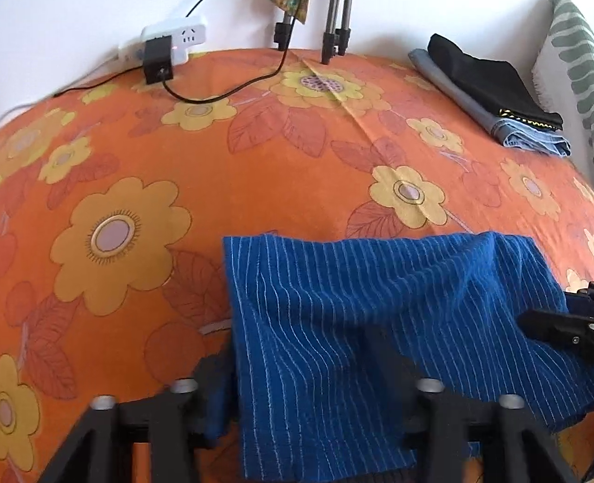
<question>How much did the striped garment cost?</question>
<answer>The photo doesn't show what it cost.</answer>
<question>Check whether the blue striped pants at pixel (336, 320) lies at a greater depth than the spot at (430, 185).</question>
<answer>No.</answer>
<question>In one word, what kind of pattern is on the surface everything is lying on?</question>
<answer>Floral</answer>
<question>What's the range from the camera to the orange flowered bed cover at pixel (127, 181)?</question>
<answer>Looks like 7.1 inches.</answer>
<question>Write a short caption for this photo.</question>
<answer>Robot grippers handling blue striped fabric</answer>
